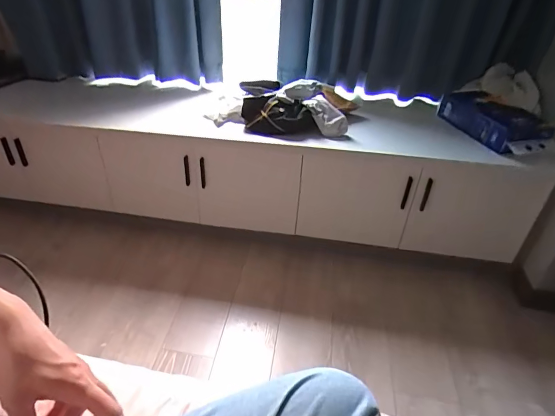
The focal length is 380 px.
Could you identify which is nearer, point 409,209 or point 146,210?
point 409,209

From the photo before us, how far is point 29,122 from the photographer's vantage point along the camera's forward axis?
4.686ft

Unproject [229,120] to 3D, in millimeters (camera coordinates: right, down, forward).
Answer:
(-177, -319, 1369)

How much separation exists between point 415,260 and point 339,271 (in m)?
0.280

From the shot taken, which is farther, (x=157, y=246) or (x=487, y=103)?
(x=157, y=246)

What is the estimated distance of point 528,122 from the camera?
1246 millimetres

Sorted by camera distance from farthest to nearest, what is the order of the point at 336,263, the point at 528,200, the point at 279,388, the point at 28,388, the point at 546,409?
the point at 336,263 > the point at 528,200 > the point at 546,409 > the point at 279,388 > the point at 28,388

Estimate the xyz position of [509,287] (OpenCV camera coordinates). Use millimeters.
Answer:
(785, 271, 1379)

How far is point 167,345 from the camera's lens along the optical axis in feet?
3.751

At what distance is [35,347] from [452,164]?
119.4 cm

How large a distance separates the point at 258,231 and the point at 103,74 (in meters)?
1.125

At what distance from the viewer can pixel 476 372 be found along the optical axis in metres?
1.189

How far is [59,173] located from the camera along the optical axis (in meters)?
1.521

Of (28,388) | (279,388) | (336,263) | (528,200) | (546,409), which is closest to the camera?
(28,388)

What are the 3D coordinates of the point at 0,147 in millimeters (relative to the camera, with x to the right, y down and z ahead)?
(-1186, -259, 1516)

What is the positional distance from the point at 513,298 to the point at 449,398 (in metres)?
0.514

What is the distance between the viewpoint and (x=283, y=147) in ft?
4.180

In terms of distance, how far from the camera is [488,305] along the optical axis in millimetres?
1376

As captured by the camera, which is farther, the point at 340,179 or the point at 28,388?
the point at 340,179

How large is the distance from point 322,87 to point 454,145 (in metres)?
0.474

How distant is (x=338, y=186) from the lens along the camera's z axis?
135.5 centimetres

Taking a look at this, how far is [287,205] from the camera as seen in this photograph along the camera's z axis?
1.462 metres

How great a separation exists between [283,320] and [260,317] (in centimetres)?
7.6
